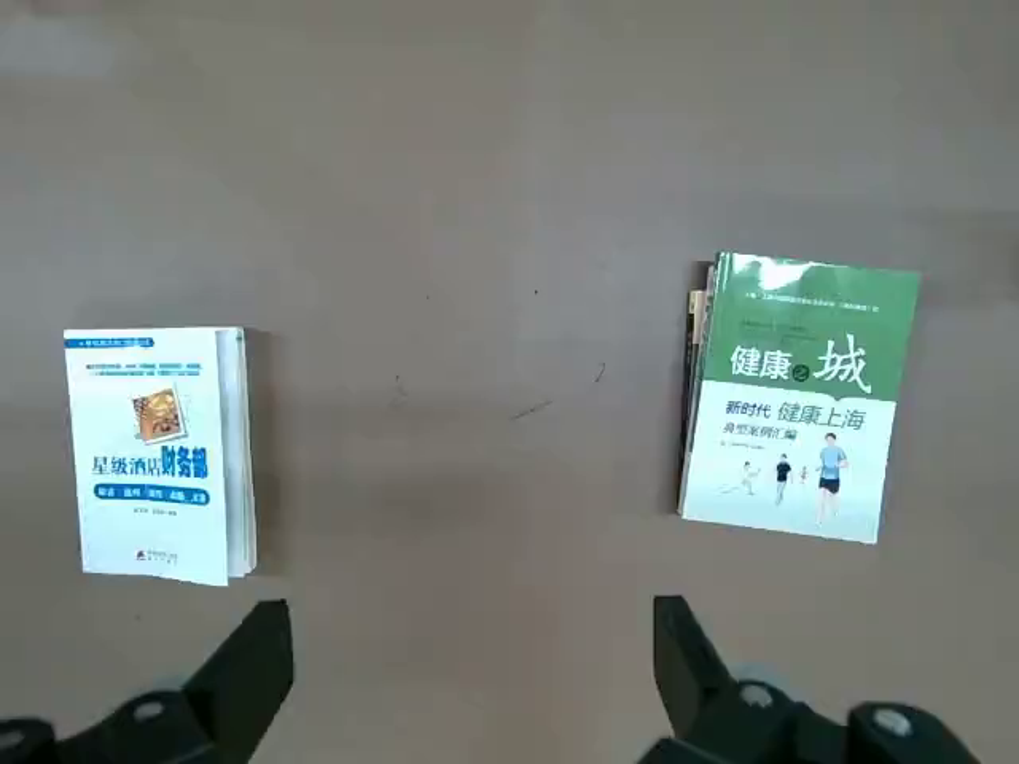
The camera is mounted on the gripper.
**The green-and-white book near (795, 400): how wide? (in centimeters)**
18.1

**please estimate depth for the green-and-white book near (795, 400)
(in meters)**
0.541

